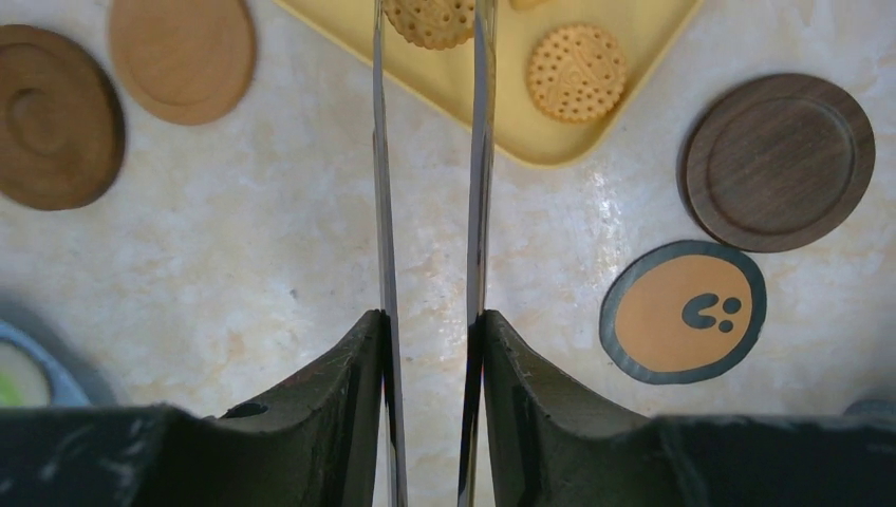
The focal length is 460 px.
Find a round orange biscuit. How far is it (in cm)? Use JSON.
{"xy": [577, 62], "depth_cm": 22.7}
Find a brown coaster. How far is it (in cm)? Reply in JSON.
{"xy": [779, 152], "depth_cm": 22.9}
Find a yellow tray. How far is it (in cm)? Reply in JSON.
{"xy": [545, 143], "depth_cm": 24.6}
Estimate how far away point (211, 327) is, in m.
0.300
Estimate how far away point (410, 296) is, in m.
0.278
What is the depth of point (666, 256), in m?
0.252
